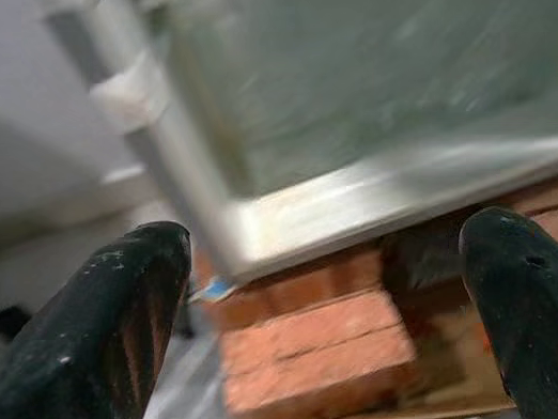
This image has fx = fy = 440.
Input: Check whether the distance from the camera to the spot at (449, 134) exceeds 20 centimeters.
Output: Yes
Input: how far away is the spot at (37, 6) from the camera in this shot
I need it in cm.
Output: It's 23.5 centimeters away.
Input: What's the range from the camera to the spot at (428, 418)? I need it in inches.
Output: Roughly 18.6 inches from the viewpoint.
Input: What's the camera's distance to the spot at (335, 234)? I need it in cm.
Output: Maybe 42.6 centimeters.
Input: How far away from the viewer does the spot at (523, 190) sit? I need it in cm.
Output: It's 45.0 centimeters away.
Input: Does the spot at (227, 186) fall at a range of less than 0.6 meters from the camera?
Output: Yes
